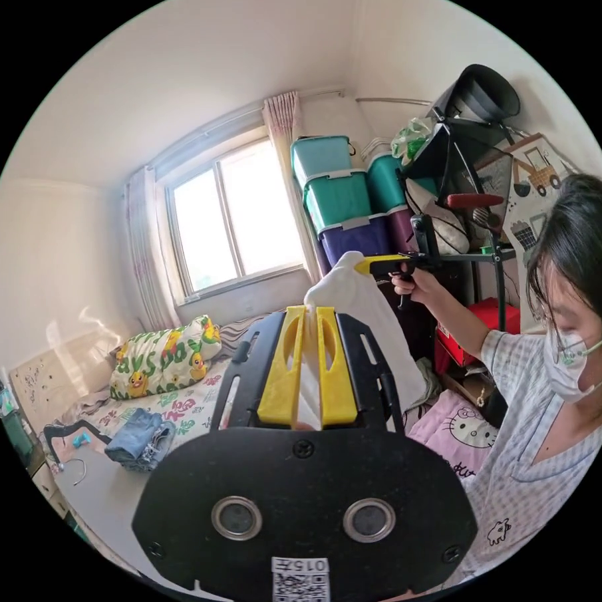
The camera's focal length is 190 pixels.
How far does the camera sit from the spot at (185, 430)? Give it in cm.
71.4
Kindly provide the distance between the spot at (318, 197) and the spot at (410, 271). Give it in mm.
1029
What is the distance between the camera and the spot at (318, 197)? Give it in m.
1.103
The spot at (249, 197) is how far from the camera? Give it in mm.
2028
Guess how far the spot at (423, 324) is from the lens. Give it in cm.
110.8
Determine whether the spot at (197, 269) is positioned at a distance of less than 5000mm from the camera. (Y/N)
Y
